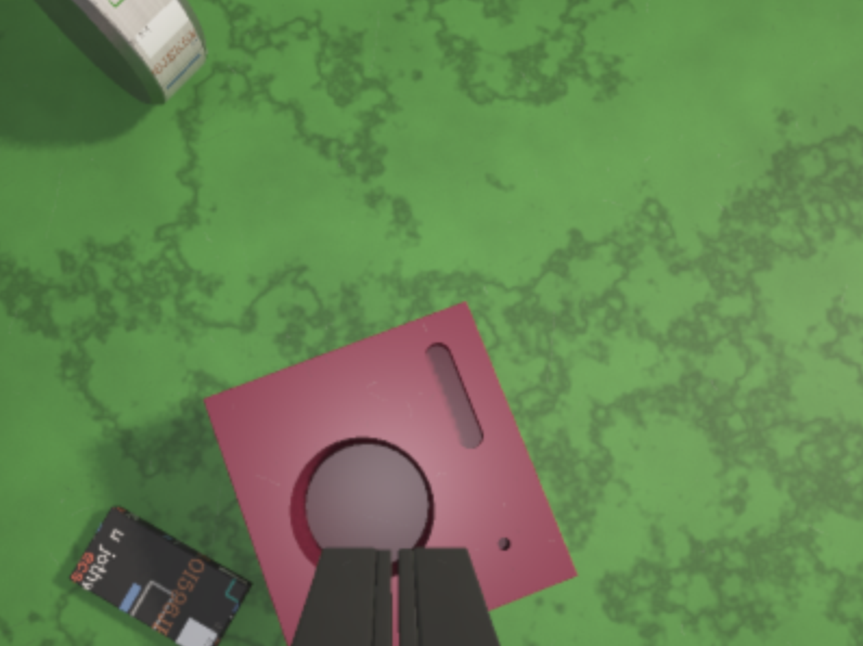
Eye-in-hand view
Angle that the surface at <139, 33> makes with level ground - 61°
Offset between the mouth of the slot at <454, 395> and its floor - 0.3 in
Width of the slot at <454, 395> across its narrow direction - 0.4 in
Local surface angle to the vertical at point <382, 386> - 90°
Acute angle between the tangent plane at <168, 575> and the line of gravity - 90°
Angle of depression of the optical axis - 76°
